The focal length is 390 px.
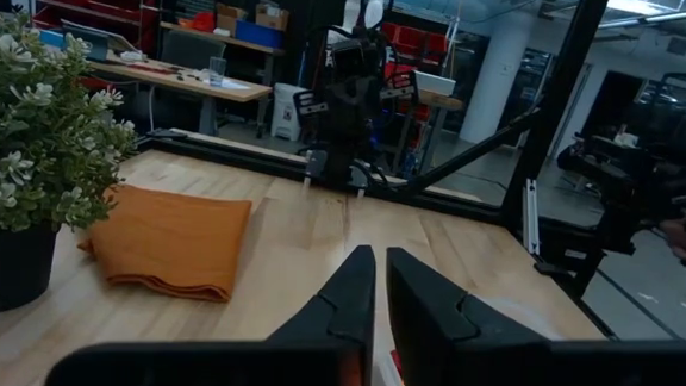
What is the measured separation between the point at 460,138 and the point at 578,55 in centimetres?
467.2

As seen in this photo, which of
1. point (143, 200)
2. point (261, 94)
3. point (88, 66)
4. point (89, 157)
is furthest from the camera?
point (261, 94)

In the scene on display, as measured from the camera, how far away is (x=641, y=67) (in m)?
4.626

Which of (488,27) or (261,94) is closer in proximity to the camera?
(261,94)

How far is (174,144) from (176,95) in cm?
202.4

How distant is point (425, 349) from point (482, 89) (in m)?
5.556

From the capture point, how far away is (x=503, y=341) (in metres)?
0.057

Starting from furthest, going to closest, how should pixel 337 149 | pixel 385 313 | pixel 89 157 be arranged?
pixel 337 149, pixel 385 313, pixel 89 157

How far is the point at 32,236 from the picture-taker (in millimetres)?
299

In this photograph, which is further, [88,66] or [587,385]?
[88,66]

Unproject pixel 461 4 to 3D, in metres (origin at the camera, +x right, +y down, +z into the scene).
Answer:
(1.495, -2.381, 4.883)

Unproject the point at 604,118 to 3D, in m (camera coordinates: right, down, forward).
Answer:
(3.295, -0.938, 4.810)

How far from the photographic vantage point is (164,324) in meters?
0.327

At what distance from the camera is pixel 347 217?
25.36 inches

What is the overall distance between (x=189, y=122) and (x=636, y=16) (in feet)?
16.725

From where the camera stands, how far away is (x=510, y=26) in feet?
16.113

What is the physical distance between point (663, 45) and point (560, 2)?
128.9 centimetres

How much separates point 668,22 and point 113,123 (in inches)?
237.41

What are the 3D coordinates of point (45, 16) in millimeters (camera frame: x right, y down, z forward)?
(-3427, -2038, 4489)

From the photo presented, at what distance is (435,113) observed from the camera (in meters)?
2.826

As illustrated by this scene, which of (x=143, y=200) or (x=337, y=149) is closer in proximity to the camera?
(x=143, y=200)

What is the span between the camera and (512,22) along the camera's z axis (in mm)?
4898

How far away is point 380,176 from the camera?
0.817 m
